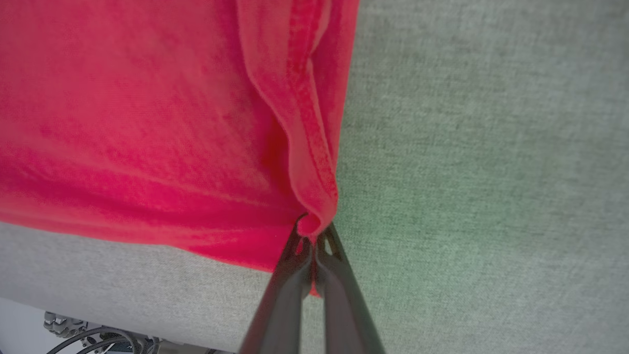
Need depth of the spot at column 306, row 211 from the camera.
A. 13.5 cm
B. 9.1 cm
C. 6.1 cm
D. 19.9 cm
B
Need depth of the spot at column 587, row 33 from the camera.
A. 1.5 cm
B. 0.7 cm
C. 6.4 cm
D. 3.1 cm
C
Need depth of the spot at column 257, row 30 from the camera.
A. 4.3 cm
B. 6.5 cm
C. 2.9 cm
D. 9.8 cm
B
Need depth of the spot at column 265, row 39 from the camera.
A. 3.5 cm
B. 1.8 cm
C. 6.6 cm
C
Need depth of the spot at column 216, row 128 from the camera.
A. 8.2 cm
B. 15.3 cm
A
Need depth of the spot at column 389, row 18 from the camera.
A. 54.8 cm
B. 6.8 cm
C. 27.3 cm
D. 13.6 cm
B
